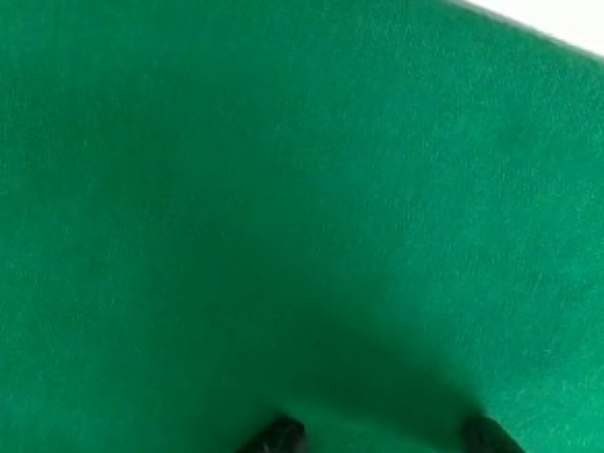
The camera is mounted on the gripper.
Depth reading at point (303, 387) (centimetres)? Answer in a sentence.
It's 14.1 centimetres away.
What distance separates point (375, 300) from the camera (centimetres)? Tell me briefly.
Maybe 13.2 centimetres.
How far off is point (602, 29) from whoever took this picture (centimetres)? Tell me briefly.
Close to 11.3 centimetres.
Please tell me the depth of point (309, 317) as seen from the camera. Give it in centimetres. Answer in a sentence.
It's about 13.3 centimetres away.
Depth to point (398, 391), please. Give it in centimetres. Tell me briefly.
About 14.1 centimetres.
Say whether point (396, 73) is located less than 20 centimetres from the camera that shot this. (Y/N)
Y.
